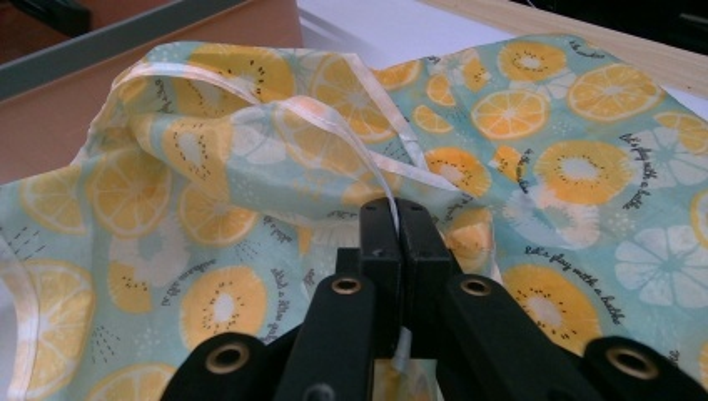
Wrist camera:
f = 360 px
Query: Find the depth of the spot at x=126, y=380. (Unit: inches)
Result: The spot at x=126, y=380 sits about 6.6 inches away.
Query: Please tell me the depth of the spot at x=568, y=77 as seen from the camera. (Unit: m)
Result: 0.252 meters.
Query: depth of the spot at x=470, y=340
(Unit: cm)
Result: I'd say 6.0 centimeters.
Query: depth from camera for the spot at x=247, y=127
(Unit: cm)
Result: That's 14.3 centimeters.
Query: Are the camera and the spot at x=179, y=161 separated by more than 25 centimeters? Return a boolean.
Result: False
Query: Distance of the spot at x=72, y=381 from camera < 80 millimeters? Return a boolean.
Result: False
